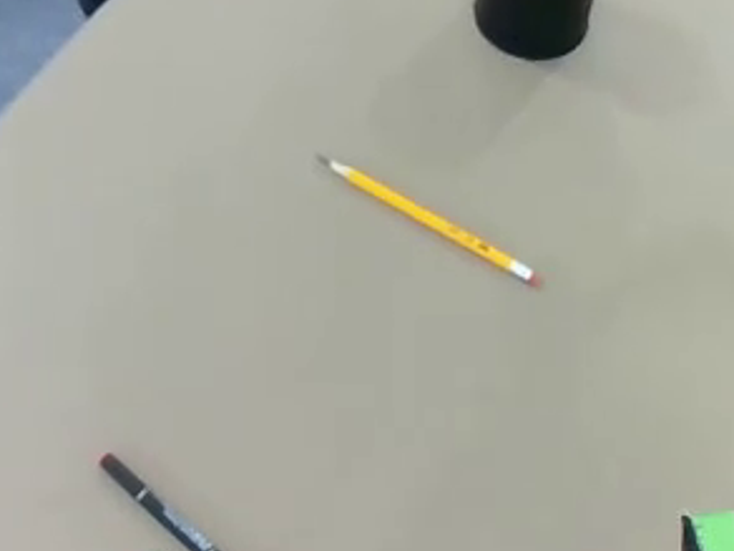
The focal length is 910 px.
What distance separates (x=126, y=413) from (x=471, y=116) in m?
0.291

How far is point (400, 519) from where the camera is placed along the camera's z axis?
50.1cm

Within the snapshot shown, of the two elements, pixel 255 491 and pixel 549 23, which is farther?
pixel 549 23

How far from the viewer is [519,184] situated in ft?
1.893

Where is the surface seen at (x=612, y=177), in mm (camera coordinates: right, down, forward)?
(159, -64, 577)

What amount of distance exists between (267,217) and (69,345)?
0.486ft

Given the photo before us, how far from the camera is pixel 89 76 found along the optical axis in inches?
24.33

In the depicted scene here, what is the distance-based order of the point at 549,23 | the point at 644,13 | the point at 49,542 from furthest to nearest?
the point at 644,13 > the point at 549,23 > the point at 49,542

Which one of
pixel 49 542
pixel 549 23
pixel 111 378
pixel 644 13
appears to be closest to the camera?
pixel 49 542

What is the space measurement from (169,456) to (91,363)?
7.7cm

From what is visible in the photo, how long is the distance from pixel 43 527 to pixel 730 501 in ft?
1.329

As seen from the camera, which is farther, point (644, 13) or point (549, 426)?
point (644, 13)

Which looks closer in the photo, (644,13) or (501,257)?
(501,257)

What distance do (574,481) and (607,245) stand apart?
15.1cm

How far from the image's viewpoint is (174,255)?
0.565 m

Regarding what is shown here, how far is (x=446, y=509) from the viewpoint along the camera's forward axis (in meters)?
0.501

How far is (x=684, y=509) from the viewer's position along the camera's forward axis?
0.496 metres

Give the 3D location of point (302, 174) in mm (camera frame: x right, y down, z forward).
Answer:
(-41, -65, 584)

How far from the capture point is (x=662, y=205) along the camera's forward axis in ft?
1.867

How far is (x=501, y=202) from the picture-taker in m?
0.572

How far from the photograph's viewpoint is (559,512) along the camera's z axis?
49.9cm

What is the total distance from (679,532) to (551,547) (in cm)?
7.7

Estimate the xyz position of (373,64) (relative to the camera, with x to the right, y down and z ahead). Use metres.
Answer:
(0.004, -0.144, 0.614)
